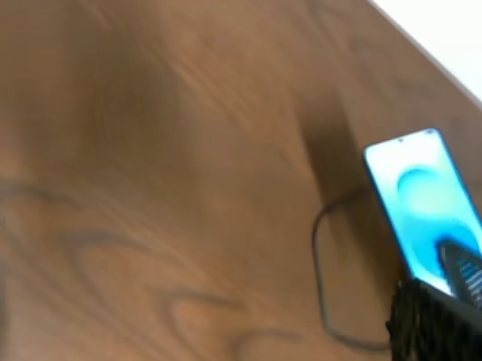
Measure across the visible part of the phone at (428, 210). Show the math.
Real size ≈ 7.5 cm
Opposite edges: (393, 228), (468, 192)
Apparent size = √((468 - 393)² + (228 - 192)²) = 83 px
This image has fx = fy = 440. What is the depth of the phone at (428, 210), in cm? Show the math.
Distance = focal length × real size / apparent size = 440 × 7.5 / 83 = 39.8 cm
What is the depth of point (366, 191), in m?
0.615
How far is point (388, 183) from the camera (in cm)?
39.0
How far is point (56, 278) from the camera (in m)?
0.408
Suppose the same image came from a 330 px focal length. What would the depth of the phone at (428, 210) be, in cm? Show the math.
Distance = focal length × real size / apparent size = 330 × 7.5 / 83 = 29.8 cm
